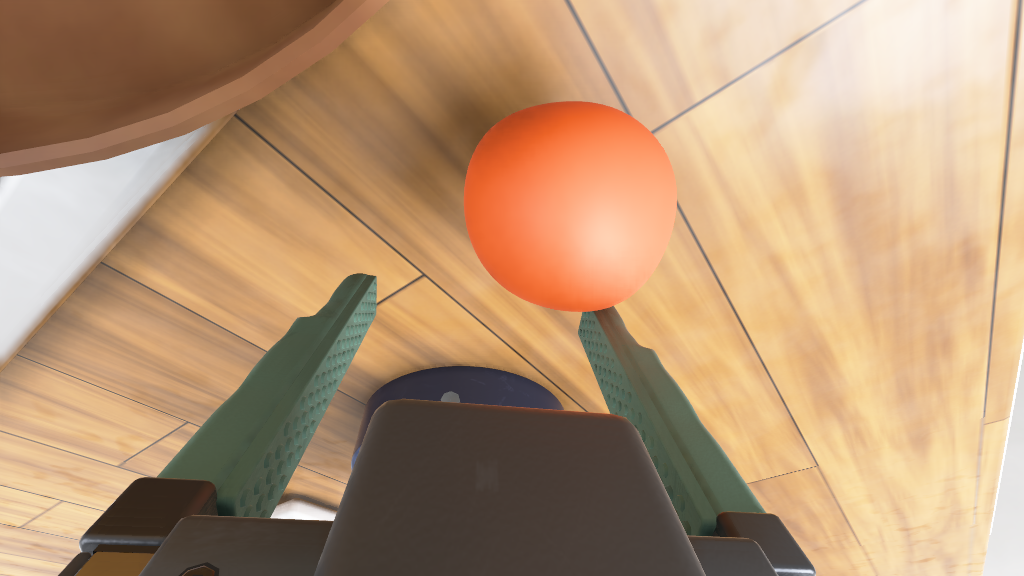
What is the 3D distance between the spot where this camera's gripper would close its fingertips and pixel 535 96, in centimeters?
9.4

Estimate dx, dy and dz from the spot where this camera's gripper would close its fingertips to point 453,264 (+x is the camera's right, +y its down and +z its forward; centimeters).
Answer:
(-2.2, -2.1, 7.9)

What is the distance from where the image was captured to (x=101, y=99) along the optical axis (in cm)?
11.6

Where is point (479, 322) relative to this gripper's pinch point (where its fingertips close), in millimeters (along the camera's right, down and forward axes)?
(-10, 16, 114)

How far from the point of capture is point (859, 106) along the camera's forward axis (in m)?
0.189

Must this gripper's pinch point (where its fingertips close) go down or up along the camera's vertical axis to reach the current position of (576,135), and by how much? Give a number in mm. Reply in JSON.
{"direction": "up", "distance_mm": 48}

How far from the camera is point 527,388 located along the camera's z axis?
31.9 cm

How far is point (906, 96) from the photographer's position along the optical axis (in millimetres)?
186

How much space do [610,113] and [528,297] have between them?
0.198 feet

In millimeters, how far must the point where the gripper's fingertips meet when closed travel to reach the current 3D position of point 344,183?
101

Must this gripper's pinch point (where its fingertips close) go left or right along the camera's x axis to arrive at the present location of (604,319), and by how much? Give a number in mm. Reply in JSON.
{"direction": "right", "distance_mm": 45}

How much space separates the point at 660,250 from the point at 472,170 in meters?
0.063

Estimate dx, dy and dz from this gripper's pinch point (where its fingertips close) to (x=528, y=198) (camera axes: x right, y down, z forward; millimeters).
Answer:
(16, -31, -54)

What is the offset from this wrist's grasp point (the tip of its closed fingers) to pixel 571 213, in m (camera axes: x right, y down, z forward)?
(0.028, -0.026, -0.057)

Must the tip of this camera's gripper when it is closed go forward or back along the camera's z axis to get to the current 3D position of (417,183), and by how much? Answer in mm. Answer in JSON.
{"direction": "forward", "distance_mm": 43}

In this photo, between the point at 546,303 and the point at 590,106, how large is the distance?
6.0 centimetres

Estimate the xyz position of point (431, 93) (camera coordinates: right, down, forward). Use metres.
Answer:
(-0.035, -0.083, 0.181)

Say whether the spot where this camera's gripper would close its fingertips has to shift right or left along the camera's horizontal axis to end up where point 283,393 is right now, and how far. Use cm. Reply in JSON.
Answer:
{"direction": "left", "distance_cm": 3.8}

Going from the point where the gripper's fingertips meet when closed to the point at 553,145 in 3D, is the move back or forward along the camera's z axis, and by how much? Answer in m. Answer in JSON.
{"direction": "back", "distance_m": 0.055}

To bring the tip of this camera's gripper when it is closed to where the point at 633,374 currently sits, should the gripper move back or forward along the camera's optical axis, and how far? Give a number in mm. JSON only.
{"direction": "back", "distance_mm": 48}
